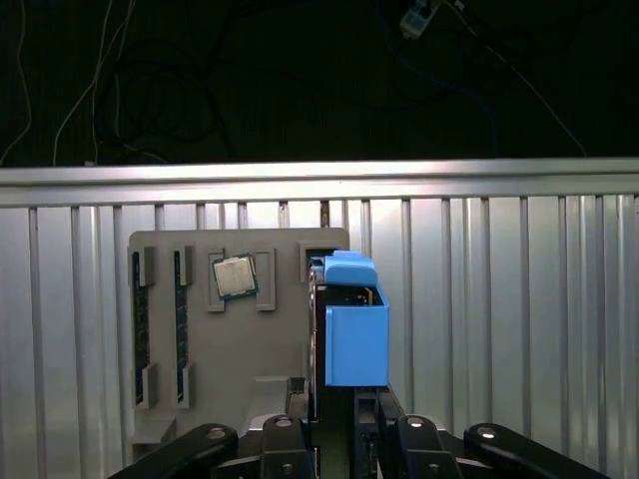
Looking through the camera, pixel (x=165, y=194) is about 14.9in away.
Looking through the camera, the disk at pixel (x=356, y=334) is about 4.6in away.
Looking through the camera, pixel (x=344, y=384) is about 4.7in away.
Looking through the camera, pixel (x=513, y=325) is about 15.5in away.
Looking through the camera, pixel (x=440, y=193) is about 15.3in away.
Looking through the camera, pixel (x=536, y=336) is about 15.6in away.
